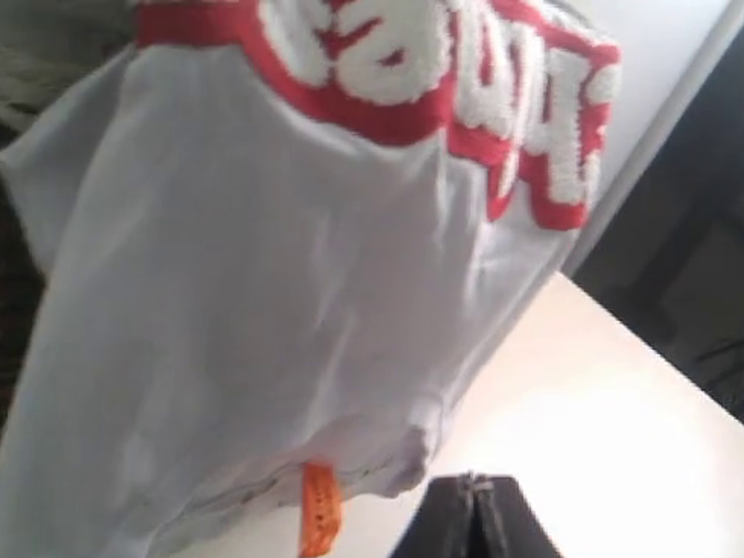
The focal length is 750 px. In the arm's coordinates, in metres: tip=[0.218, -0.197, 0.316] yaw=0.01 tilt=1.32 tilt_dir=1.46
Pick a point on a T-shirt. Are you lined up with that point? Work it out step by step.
T-shirt: at (244, 289)
Going straight down, the gripper lands: below the picture
Error right in the picture ~ -0.051 m
Error up in the picture ~ 0.131 m
Picture right, in the arm's axes = (cos(yaw), sin(yaw)) = (cos(0.01), sin(0.01)) = (1.000, 0.010)
Picture up, in the arm's axes = (-sin(yaw), cos(yaw)) = (-0.010, 1.000)
Move = error right * picture right + error up * picture up = -0.051 * (1.000, 0.010) + 0.131 * (-0.010, 1.000) = (-0.052, 0.130) m
New position = tip + move = (0.218, -0.197) + (-0.052, 0.130) = (0.166, -0.067) m
Length of the move = sqrt((-0.052)**2 + 0.130**2) = 0.140 m
Lined up (within 0.02 m)? 0.140 >= 0.02, so no
